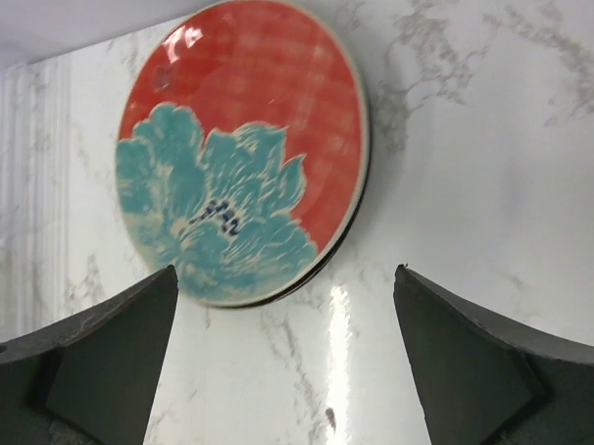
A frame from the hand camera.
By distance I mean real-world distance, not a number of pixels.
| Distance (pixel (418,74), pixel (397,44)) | 26 millimeters |
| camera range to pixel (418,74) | 248 millimeters |
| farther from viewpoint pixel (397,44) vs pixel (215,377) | pixel (215,377) |
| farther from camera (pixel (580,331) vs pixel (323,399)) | pixel (323,399) |
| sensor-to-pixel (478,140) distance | 230 millimeters |
